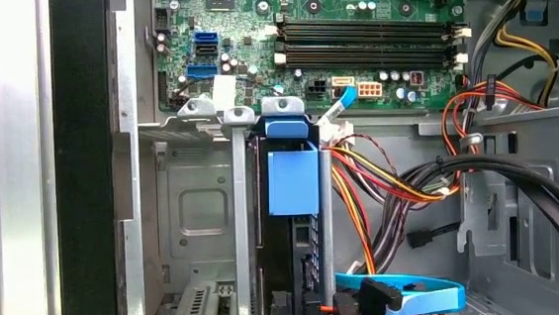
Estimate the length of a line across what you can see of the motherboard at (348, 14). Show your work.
True span ≈ 24.4 cm
Opposite edges: (154, 14), (462, 14)
Span in pixels = 462 − 154 = 308 px
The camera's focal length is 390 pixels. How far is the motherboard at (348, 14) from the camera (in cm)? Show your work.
Distance from the camera = focal length × true span ÷ span in pixels = 390 × 24.4 ÷ 308 = 30.9 cm
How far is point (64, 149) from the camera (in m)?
0.135
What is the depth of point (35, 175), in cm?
13.2
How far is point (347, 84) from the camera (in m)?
0.303
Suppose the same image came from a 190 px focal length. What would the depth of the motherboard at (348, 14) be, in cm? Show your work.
Distance from the camera = focal length × true span ÷ span in pixels = 190 × 24.4 ÷ 308 = 15.1 cm
